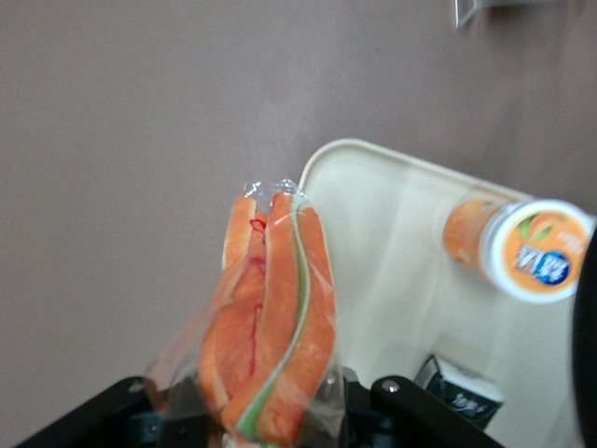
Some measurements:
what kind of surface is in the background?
a plain grey-brown surface
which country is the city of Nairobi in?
Kenya
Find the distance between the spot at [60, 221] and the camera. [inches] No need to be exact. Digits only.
11
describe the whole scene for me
A black gripper is at the bottom of the view, with a clear plastic bag of orange, soft-looking pieces with a green and white stripe between its jaws. Behind it is an off-white tray with an orange container with a white-rimmed lid and a small black and white item. It all sits over a plain grey-brown surface, and part of something clear shows at the top edge.
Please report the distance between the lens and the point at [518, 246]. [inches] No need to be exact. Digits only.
7
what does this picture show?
A black gripper at a clear bag of orange pieces, next to a pale tray with an orange fruit-labelled container and a small black and white item on it.
